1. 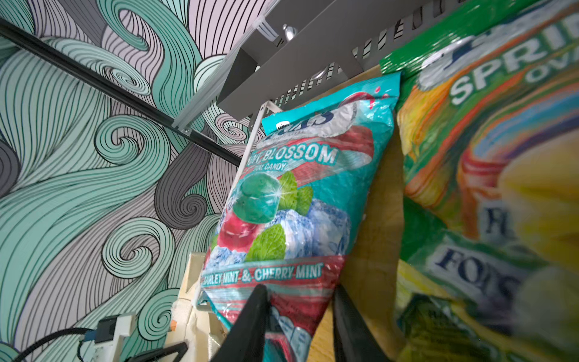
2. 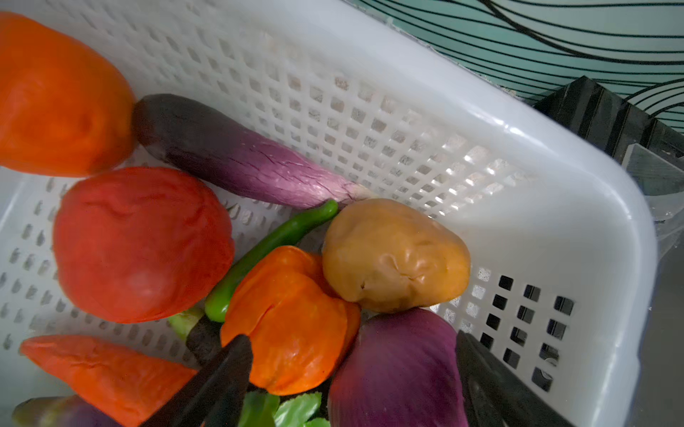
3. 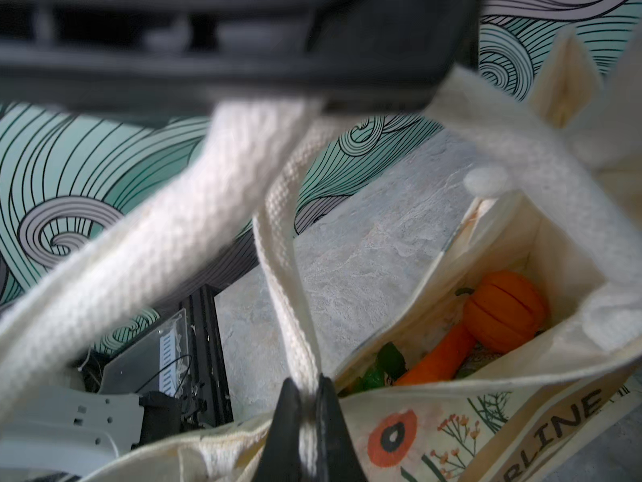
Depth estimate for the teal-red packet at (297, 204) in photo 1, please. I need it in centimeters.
10.0 cm
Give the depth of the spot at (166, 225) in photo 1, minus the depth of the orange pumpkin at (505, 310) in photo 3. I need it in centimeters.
42.0 cm
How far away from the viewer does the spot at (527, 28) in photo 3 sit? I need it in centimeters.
47.9 cm
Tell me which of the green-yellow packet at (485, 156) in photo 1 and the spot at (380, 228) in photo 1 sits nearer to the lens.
The green-yellow packet at (485, 156) in photo 1
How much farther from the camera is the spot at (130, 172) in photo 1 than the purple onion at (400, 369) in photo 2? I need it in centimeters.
51.4 cm
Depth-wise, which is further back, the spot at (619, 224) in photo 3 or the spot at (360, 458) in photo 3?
The spot at (360, 458) in photo 3
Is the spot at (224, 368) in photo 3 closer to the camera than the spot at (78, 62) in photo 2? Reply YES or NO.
NO
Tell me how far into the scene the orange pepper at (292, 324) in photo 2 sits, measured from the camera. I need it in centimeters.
11.3 cm
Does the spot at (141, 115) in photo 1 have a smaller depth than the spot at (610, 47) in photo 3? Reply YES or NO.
NO
